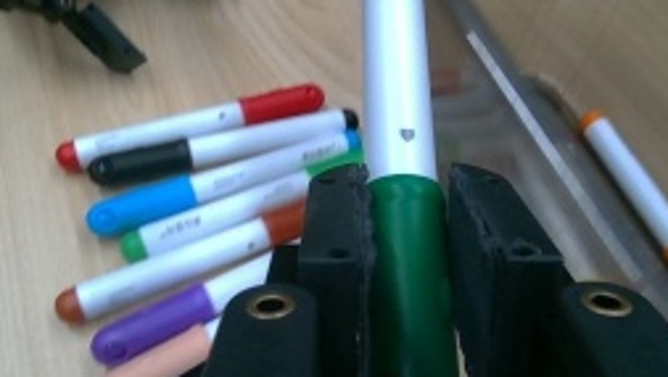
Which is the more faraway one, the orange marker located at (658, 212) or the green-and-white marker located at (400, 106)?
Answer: orange marker
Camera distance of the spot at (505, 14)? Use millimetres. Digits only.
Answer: 322
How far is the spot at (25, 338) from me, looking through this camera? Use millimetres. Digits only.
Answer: 235
